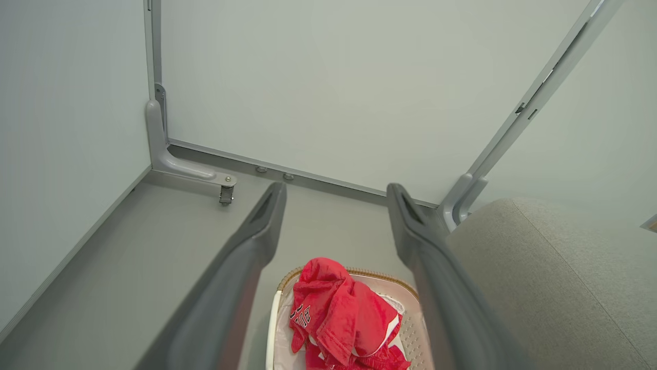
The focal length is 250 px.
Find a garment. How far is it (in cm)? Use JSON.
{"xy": [345, 322], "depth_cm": 34.0}
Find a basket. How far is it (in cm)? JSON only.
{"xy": [386, 285], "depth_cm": 54.8}
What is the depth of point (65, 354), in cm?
38.4
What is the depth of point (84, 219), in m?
0.443
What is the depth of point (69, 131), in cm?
36.5
